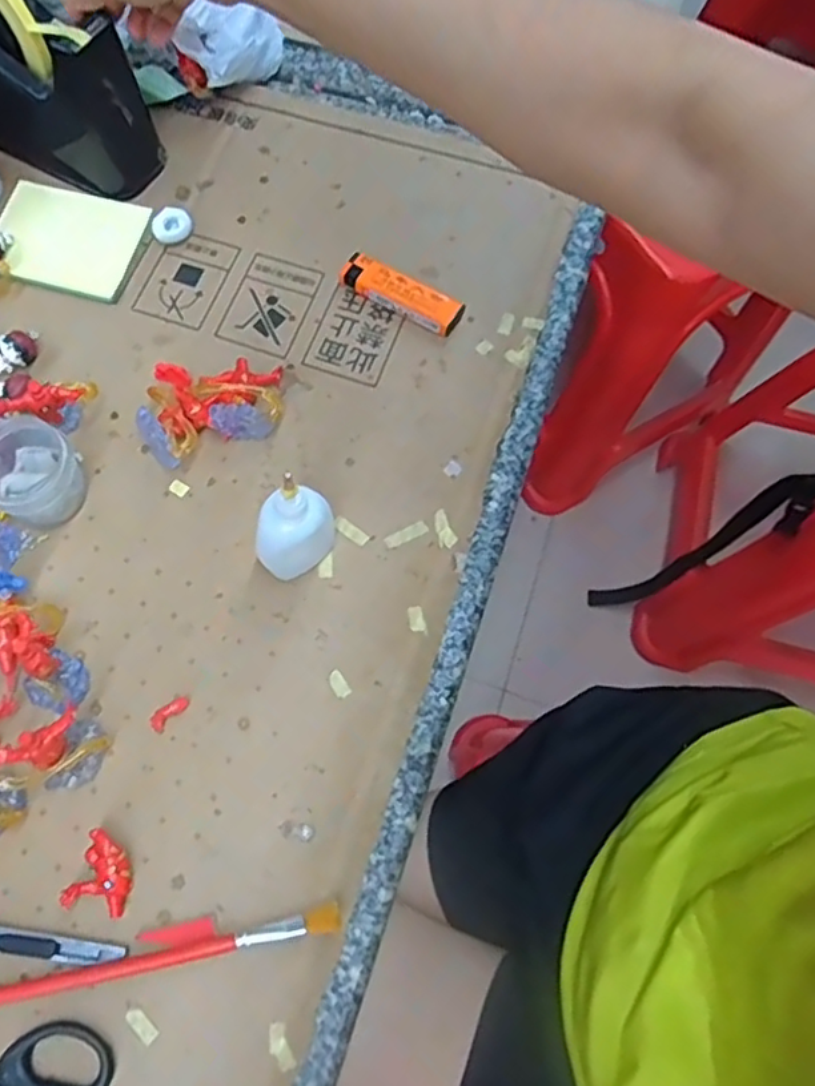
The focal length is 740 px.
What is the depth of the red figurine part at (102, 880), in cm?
36.3
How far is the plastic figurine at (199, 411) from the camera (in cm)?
44.1
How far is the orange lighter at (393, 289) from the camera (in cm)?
46.6
